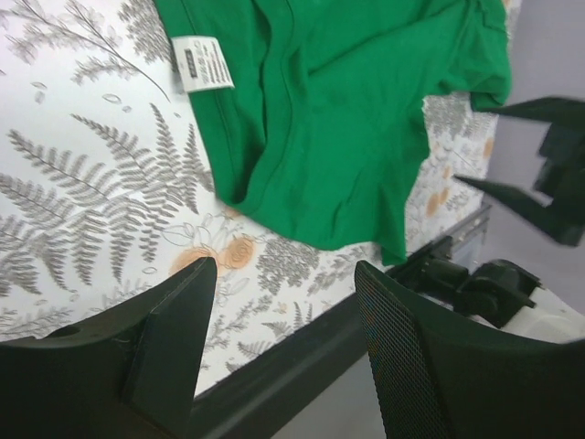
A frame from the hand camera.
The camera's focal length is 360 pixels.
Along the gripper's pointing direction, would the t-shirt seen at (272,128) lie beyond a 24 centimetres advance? No.
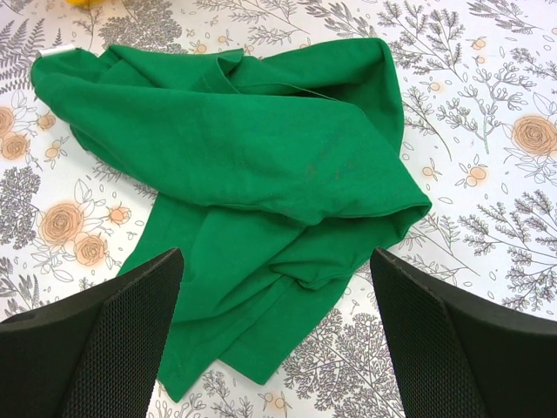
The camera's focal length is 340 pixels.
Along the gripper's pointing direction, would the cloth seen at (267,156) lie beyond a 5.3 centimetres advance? Yes.
